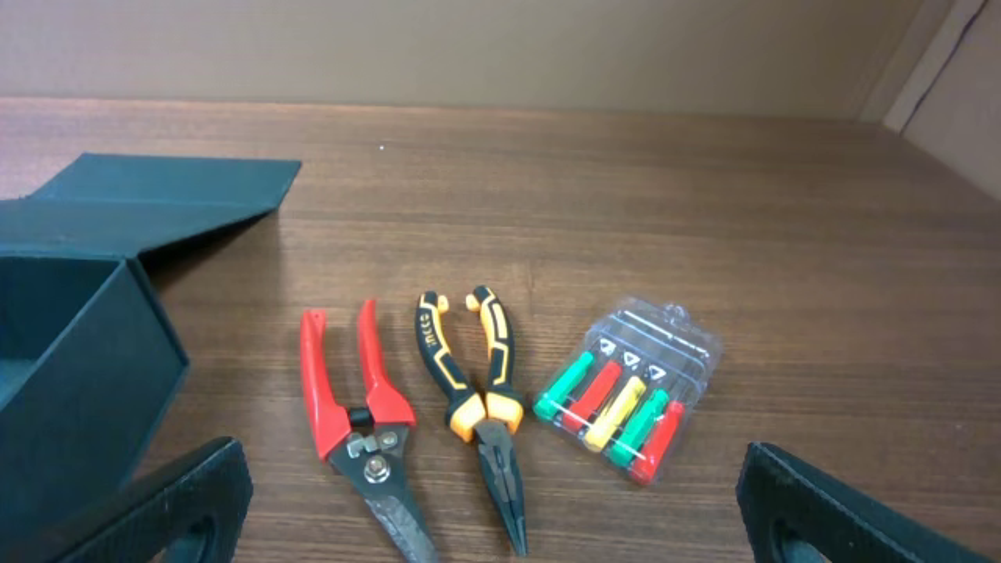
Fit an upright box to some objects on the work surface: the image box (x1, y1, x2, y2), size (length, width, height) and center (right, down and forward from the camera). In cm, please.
yellow and black pliers: [414, 286, 527, 555]; [14.8, 5.3, 2.2]; [-0.6, 6.4, 27.4] cm
clear plastic screwdriver case: [533, 297, 723, 485]; [11.5, 7.1, 1.8]; [7.8, 5.5, 29.5] cm

